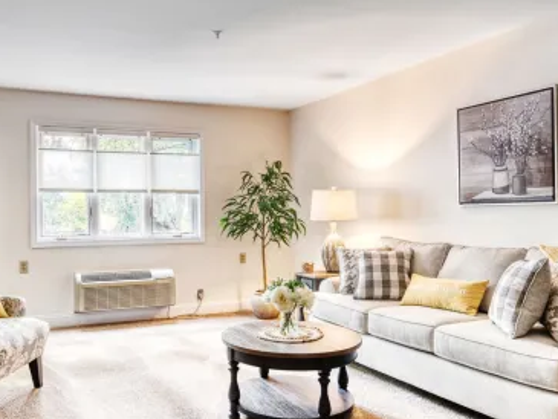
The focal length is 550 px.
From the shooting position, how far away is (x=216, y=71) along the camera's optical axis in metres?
4.83

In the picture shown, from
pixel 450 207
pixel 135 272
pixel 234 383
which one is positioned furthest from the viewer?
pixel 135 272

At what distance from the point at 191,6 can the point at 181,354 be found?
2610 millimetres

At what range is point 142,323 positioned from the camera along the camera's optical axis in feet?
18.3

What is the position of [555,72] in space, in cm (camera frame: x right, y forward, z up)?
(175, 385, 88)

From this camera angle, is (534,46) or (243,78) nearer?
(534,46)

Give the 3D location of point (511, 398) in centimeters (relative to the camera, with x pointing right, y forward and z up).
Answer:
(111, 286, -92)

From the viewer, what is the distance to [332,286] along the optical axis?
14.9 feet

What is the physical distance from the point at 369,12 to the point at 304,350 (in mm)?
2156

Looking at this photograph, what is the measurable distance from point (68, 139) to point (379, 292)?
3.48 meters

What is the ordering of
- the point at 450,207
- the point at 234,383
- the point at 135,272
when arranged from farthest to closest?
the point at 135,272 > the point at 450,207 > the point at 234,383

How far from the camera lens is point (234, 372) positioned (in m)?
3.01

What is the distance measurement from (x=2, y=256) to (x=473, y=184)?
419 cm

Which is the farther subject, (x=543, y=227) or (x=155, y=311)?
(x=155, y=311)

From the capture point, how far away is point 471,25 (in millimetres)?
3963

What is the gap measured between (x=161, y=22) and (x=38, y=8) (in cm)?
77

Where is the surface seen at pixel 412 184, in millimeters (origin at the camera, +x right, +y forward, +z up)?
(1108, 4938, 213)

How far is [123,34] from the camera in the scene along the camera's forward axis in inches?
148

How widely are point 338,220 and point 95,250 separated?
247cm

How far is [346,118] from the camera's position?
5.76 meters

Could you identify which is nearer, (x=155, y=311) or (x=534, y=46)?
(x=534, y=46)

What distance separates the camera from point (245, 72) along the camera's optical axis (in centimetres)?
491

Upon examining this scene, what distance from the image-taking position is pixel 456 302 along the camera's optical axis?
11.9ft
